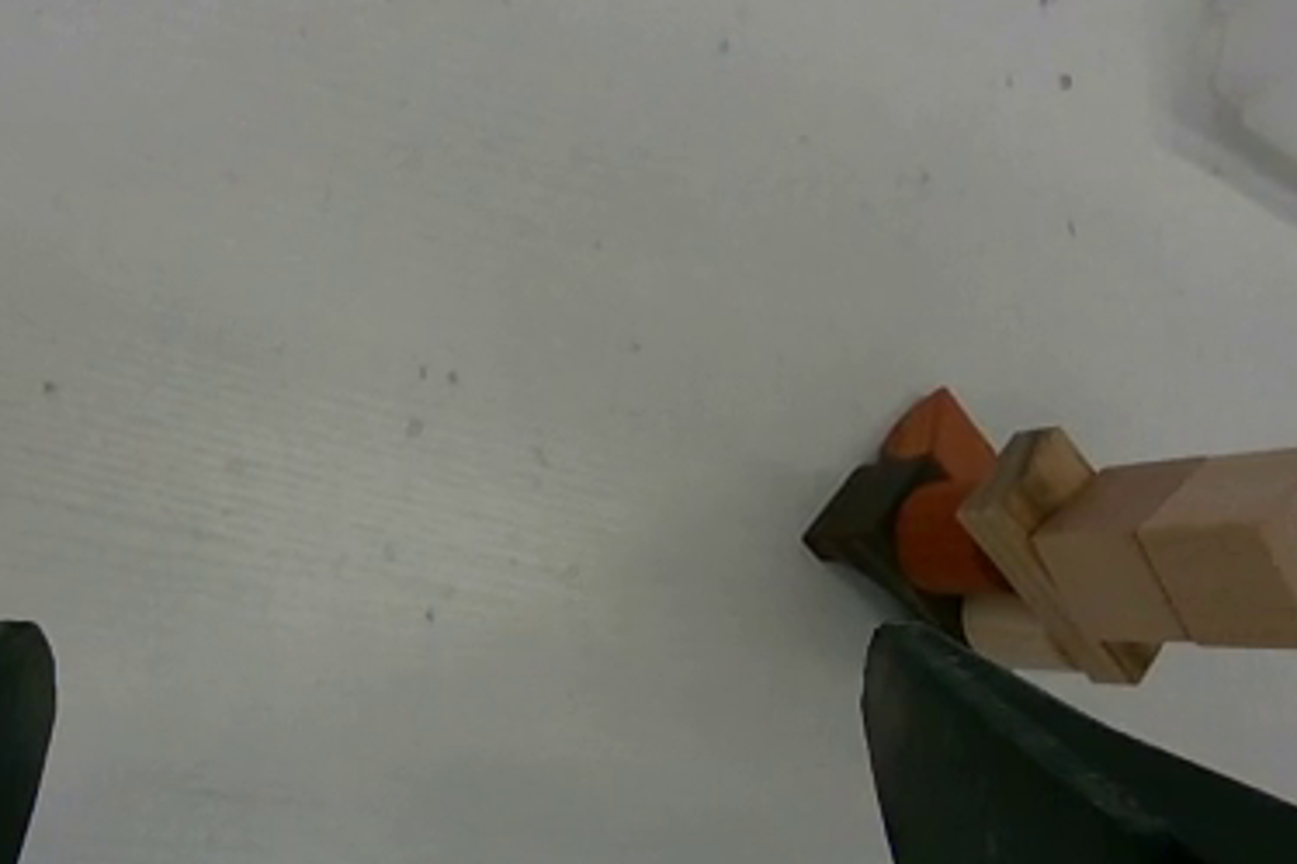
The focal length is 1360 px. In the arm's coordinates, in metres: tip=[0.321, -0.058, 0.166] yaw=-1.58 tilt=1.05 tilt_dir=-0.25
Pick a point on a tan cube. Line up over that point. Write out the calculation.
Tan cube: at (1264, 549)
Spot straight below the gripper: (179, 712)
Offset right in the image ≈ 0.190 m
Offset up in the image ≈ 0.032 m
Image right, in the arm's axes = (cos(yaw), sin(yaw)) = (cos(-1.58), sin(-1.58)) = (-0.009, -1.000)
Image up, in the arm's axes = (-sin(yaw), cos(yaw)) = (1.000, -0.009)
Move = offset right × image right + offset up × image up = 0.190 × (-0.009, -1.000) + 0.032 × (1.000, -0.009) = (0.030, -0.190) m
Target = tip + move = (0.321, -0.058) + (0.030, -0.190) = (0.351, -0.248) m
Distance to move = √(0.030² + (-0.190)²) = 0.192 m
Lined up to begin with (within 0.02 m)? 0.192 ≥ 0.02, so no
